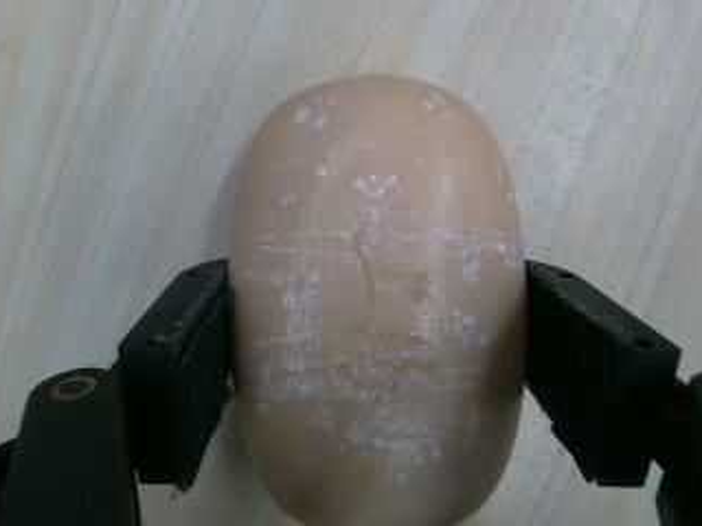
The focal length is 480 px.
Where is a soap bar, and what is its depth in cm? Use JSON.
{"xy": [378, 268], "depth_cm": 7.5}
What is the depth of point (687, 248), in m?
0.114
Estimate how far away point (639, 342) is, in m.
0.068
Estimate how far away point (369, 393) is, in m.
0.074
